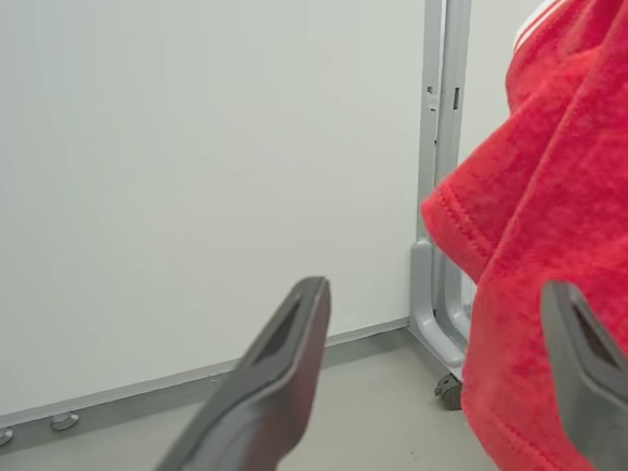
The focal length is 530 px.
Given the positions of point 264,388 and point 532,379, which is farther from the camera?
point 532,379

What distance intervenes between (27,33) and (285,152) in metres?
0.33

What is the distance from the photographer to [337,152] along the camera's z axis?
829mm

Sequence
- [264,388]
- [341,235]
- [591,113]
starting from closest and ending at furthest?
[264,388]
[591,113]
[341,235]

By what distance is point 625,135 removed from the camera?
0.13 m

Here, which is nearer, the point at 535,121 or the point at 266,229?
the point at 535,121

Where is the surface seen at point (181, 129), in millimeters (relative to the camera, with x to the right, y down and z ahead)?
(-169, -138, 746)

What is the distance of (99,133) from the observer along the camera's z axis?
0.72 m

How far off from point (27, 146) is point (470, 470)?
712 mm

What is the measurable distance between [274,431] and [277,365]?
0.01 m

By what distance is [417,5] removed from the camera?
0.80 meters

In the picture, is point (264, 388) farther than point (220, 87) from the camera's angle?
No

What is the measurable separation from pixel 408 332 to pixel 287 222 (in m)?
0.38

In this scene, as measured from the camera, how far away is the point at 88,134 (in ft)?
2.34

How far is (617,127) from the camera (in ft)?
0.43

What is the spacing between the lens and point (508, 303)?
154 mm

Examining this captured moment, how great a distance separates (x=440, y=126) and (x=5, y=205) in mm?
615

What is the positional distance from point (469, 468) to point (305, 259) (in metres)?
0.41

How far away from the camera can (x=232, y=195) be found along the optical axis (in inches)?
31.39

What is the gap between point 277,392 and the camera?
81mm

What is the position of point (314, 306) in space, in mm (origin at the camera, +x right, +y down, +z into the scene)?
(0, 13, 98)

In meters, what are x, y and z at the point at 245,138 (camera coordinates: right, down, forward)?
(-0.092, -0.135, 0.778)

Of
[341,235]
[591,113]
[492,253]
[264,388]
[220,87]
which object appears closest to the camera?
[264,388]
